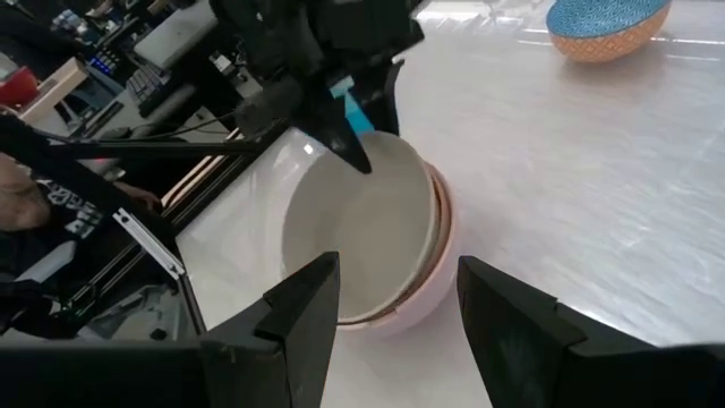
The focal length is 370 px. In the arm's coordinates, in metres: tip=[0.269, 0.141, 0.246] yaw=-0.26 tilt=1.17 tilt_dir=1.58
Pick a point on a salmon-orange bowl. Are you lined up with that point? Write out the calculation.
Salmon-orange bowl: at (600, 45)
Spot straight below the gripper: below the image
Gap right in the image ≈ 0.161 m
Gap up in the image ≈ 0.324 m
Image right, in the arm's axes = (cos(yaw), sin(yaw)) = (cos(-0.26), sin(-0.26)) = (0.966, -0.257)
Image up, in the arm's axes = (-sin(yaw), cos(yaw)) = (0.257, 0.966)
Move = gap right × image right + gap up × image up = 0.161 × (0.966, -0.257) + 0.324 × (0.257, 0.966) = (0.239, 0.272) m
Goal = tip + move = (0.269, 0.141) + (0.239, 0.272) = (0.508, 0.413) m
Distance to move = √(0.239² + 0.272²) = 0.362 m
Lined up (within 0.02 m)? 0.362 ≥ 0.02, so no
